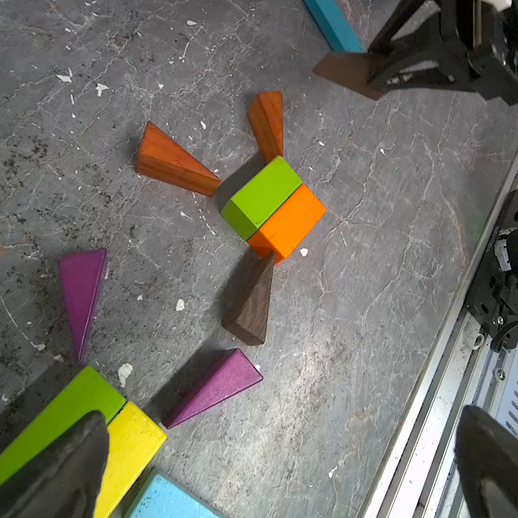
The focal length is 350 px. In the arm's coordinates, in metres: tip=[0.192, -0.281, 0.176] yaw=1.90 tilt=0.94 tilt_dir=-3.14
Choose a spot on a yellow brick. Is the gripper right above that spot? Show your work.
Yellow brick: pixel (138, 436)
Where the gripper would land: (191, 412)
Gap right in the picture: about -0.027 m
Gap up in the picture: about -0.012 m
Picture right, in the arm's axes = (cos(yaw), sin(yaw)) = (cos(1.90), sin(1.90)) = (-0.323, 0.946)
Picture up, in the arm's axes = (-sin(yaw), cos(yaw)) = (-0.946, -0.323)
Move = gap right * picture right + gap up * picture up = -0.027 * (-0.323, 0.946) + (-0.012) * (-0.946, -0.323) = (0.020, -0.022) m
Target = tip + move = (0.192, -0.281) + (0.020, -0.022) = (0.212, -0.303) m
Distance to move = sqrt(0.020^2 + (-0.022)^2) = 0.030 m
Lined up (within 0.02 m)? 0.030 >= 0.02, so no
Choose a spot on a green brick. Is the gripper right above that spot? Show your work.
Green brick: pixel (257, 201)
Where the gripper would land: (191, 412)
Gap right in the picture: about 0.035 m
Gap up in the picture: about 0.135 m
Picture right, in the arm's axes = (cos(yaw), sin(yaw)) = (cos(1.90), sin(1.90)) = (-0.323, 0.946)
Picture up, in the arm's axes = (-sin(yaw), cos(yaw)) = (-0.946, -0.323)
Move = gap right * picture right + gap up * picture up = 0.035 * (-0.323, 0.946) + 0.135 * (-0.946, -0.323) = (-0.139, -0.010) m
Target = tip + move = (0.192, -0.281) + (-0.139, -0.010) = (0.053, -0.291) m
Distance to move = sqrt((-0.139)^2 + (-0.010)^2) = 0.139 m
Lined up (within 0.02 m)? 0.139 >= 0.02, so no
